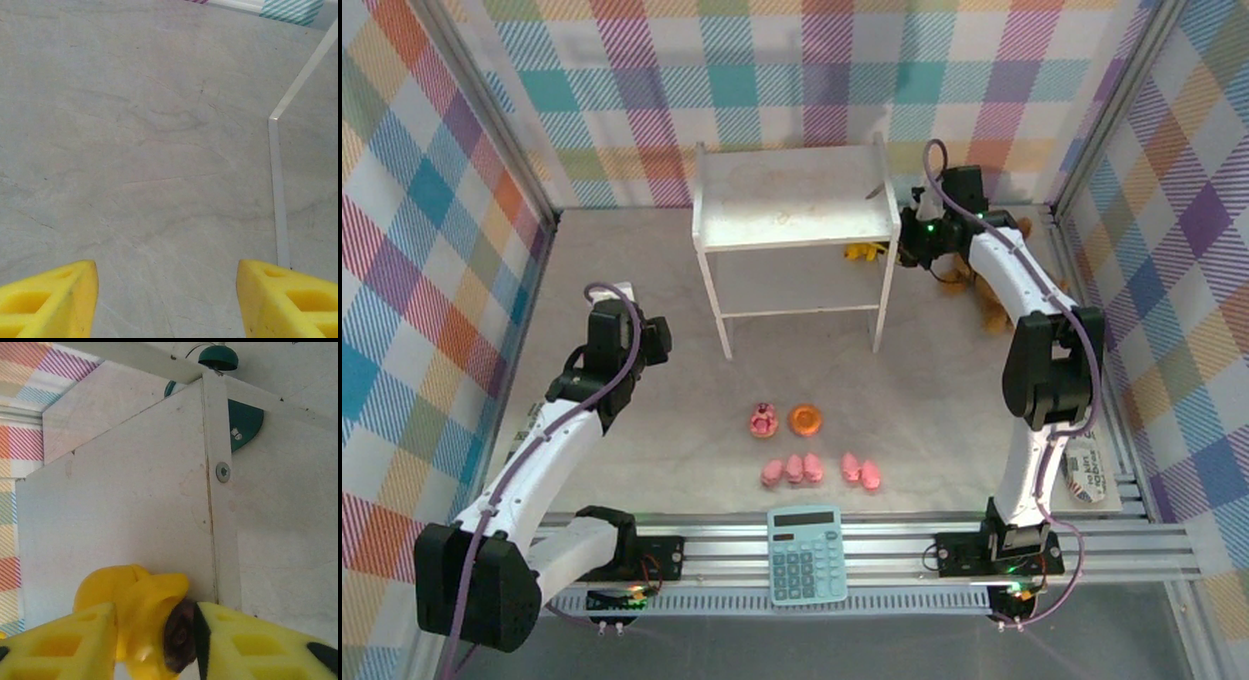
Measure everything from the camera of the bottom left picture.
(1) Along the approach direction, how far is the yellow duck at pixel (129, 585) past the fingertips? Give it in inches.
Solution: about 0.6 inches
